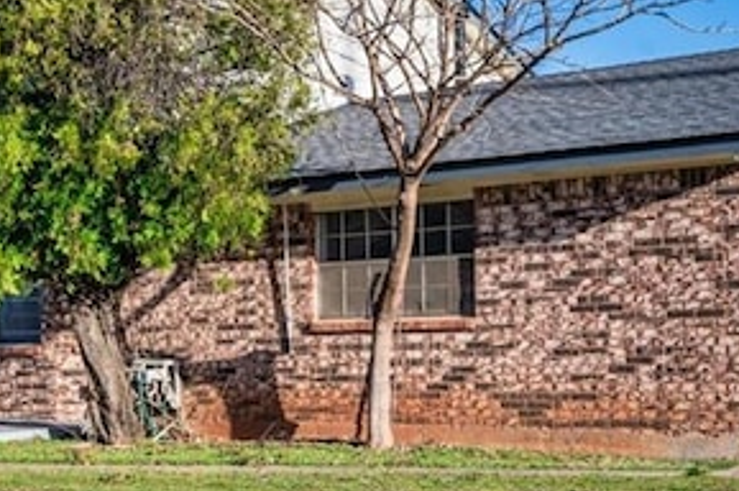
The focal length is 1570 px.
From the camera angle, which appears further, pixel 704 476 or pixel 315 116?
pixel 315 116

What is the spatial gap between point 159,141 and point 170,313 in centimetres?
303

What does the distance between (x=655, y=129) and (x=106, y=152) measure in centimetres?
499

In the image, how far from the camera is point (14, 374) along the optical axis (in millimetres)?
18550

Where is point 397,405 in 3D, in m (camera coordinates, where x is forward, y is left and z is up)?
(15.80, -0.28, -1.60)

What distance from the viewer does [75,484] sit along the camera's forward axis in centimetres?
1195

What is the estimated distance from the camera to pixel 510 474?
12.3m

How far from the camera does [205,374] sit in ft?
55.7

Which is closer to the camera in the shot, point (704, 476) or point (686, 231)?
point (704, 476)

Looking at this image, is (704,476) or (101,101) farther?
(101,101)

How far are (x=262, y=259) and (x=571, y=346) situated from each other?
3649 millimetres

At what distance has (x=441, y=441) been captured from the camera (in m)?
15.5

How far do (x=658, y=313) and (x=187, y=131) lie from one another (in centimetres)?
461

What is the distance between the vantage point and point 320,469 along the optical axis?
12973mm

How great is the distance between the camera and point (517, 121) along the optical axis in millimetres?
15976

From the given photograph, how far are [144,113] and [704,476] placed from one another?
6094mm

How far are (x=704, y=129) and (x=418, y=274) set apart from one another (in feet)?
11.1

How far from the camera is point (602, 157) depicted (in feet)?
46.5

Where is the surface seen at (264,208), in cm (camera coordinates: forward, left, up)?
(1540, 103, 36)

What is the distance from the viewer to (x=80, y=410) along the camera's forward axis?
1816cm

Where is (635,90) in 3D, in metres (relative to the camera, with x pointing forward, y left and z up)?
(16.30, -2.70, 1.58)
